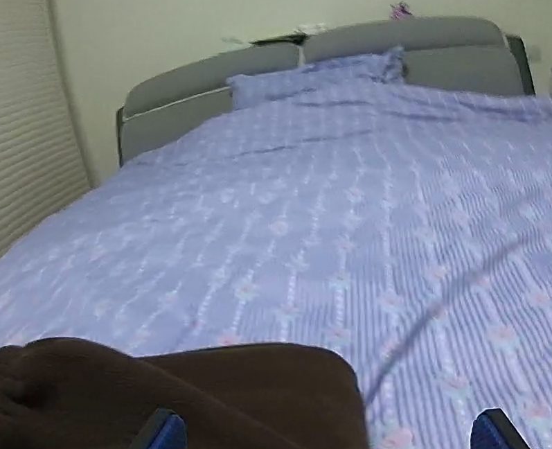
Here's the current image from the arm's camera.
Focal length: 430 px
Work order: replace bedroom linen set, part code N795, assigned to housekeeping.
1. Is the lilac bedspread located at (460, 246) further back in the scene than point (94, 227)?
No.
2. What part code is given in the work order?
N795
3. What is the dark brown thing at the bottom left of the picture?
It is a piece of dark brown fabric that looks soft and folded.
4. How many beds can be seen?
One bed
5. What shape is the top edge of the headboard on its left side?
Curved and rounded
